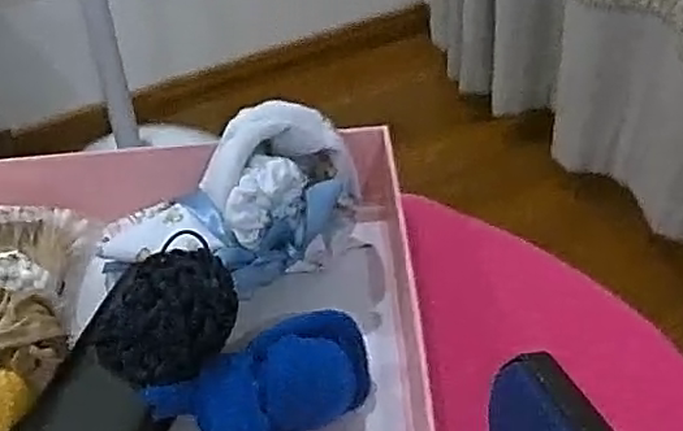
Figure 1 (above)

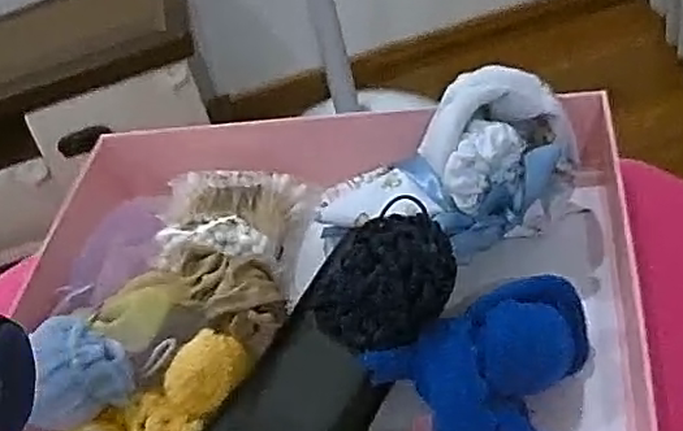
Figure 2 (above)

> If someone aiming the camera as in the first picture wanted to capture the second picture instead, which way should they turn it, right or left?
left
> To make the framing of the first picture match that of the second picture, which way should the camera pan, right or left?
left
